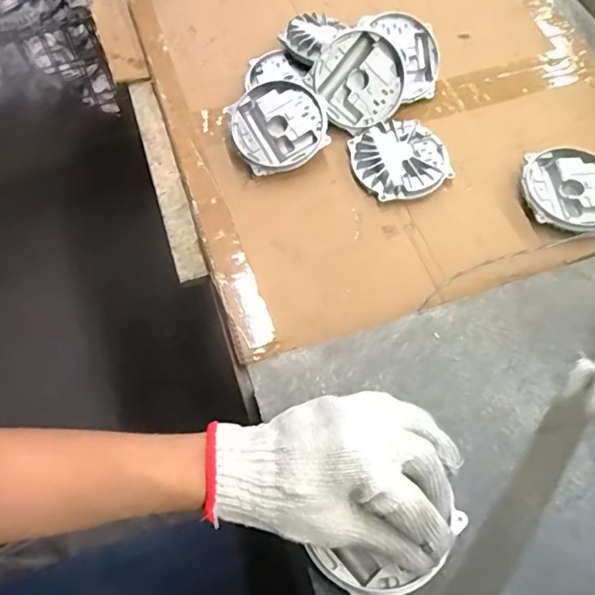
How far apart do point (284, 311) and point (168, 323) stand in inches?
37.29

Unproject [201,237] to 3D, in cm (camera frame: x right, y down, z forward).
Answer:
(-10.6, -6.6, 58.0)

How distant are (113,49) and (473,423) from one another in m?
0.66

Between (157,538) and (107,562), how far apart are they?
47 mm

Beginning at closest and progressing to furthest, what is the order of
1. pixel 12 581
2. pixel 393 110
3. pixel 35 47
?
pixel 12 581
pixel 393 110
pixel 35 47

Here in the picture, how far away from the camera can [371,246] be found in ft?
1.88

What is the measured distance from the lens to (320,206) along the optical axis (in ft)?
1.97

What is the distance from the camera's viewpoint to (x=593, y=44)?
72.4 cm

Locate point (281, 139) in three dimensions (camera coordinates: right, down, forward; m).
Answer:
(-0.018, -0.185, 0.617)

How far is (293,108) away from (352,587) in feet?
1.61

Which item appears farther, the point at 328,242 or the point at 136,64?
the point at 136,64

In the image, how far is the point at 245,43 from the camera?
71.0 cm

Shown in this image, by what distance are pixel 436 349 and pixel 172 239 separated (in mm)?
310

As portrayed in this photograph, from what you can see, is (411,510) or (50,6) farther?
(50,6)

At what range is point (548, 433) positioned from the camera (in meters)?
0.28

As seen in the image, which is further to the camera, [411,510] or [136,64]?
[136,64]

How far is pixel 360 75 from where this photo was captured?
2.051 ft

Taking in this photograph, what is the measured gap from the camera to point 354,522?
340 millimetres

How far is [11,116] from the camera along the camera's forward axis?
1340mm

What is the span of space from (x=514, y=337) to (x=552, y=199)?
0.22 m

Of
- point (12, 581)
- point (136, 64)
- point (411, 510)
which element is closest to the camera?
point (411, 510)

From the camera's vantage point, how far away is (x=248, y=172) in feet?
2.03

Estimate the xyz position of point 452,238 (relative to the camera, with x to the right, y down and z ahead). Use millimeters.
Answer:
(171, -65, 582)
